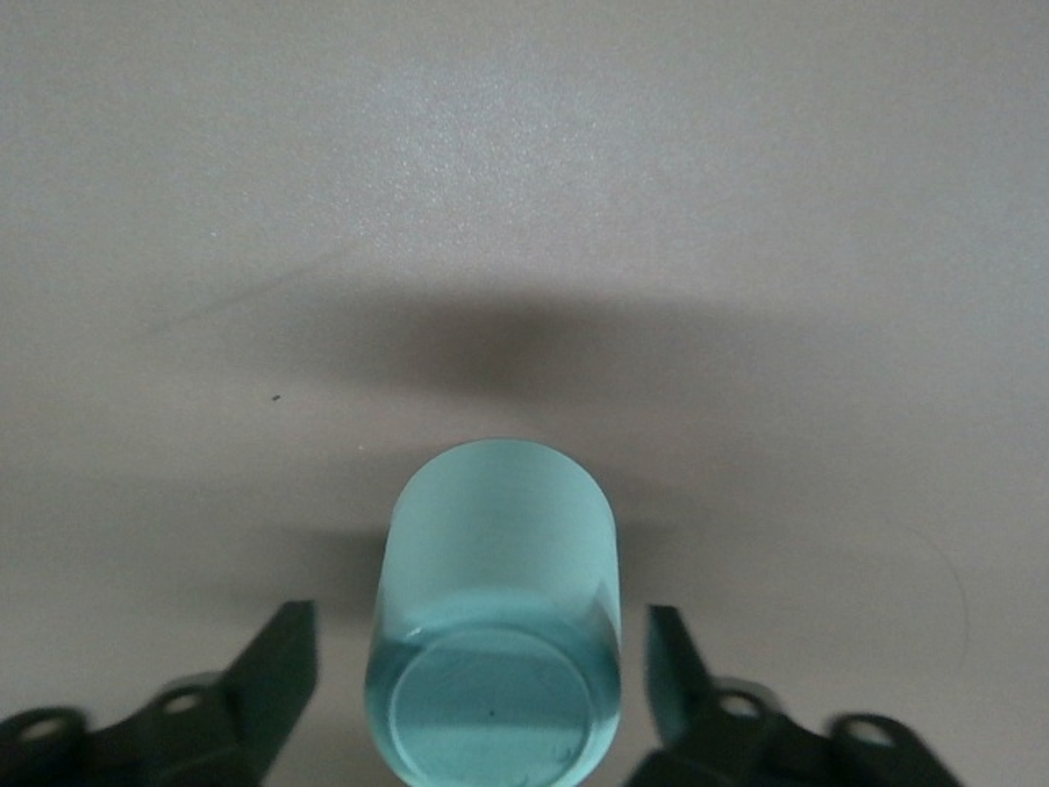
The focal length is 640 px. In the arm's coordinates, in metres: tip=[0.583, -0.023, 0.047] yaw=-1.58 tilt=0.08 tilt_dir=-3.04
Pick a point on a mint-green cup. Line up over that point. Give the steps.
Mint-green cup: at (497, 615)
Going straight down, the gripper lands at: (486, 626)
Error right in the image: about 0.004 m
Error up in the image: about 0.021 m
Image right, in the arm's axes = (cos(yaw), sin(yaw)) = (cos(-1.58), sin(-1.58)) = (-0.009, -1.000)
Image up, in the arm's axes = (-sin(yaw), cos(yaw)) = (1.000, -0.009)
Move = error right * image right + error up * image up = 0.004 * (-0.009, -1.000) + 0.021 * (1.000, -0.009) = (0.021, -0.004) m
New position = tip + move = (0.583, -0.023) + (0.021, -0.004) = (0.604, -0.027) m
Distance to move = sqrt(0.021^2 + (-0.004)^2) = 0.021 m
Lined up before the move (within 0.02 m)? 0.021 >= 0.02, so no
